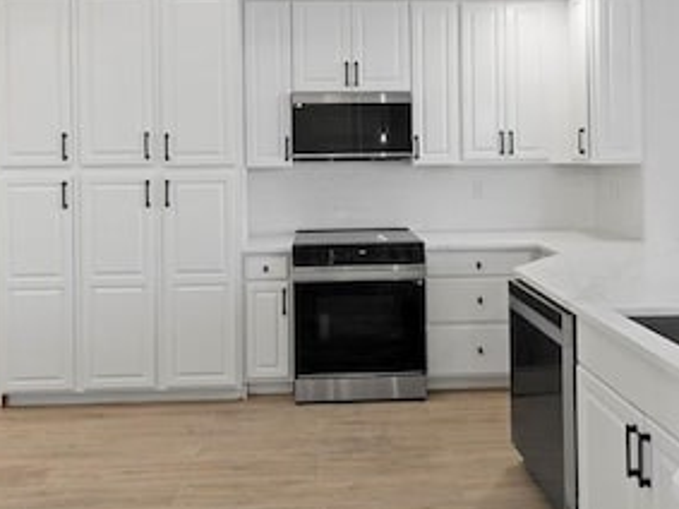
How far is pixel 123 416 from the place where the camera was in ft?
14.3

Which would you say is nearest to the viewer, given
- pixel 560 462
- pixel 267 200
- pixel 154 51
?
pixel 560 462

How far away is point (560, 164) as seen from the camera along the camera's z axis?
16.2 ft

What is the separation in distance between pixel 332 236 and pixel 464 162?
0.92 m

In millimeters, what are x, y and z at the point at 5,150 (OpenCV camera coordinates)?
(-1840, -585, 4313)

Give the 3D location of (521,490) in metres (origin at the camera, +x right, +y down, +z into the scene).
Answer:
(0.73, 0.93, 3.26)

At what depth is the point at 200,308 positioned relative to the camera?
4495mm

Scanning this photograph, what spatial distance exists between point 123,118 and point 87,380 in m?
1.47

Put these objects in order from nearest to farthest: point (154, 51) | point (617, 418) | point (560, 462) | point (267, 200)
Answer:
point (617, 418), point (560, 462), point (154, 51), point (267, 200)

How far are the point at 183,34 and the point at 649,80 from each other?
8.62 ft

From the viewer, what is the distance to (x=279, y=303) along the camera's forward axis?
4535 mm

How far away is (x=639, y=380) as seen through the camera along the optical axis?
7.13 ft

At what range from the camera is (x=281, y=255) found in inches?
178

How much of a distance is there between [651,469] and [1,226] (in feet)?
11.7

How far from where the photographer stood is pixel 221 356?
14.8 ft

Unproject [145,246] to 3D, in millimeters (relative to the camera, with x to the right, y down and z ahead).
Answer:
(-1088, -59, 4435)

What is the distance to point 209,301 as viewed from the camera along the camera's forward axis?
4.49 meters

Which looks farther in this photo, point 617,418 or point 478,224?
point 478,224

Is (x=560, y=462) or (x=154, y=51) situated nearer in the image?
(x=560, y=462)

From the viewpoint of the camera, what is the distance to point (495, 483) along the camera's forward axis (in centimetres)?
334

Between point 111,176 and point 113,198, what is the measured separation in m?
0.12

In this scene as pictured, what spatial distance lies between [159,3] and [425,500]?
2893 millimetres

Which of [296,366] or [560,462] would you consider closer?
[560,462]
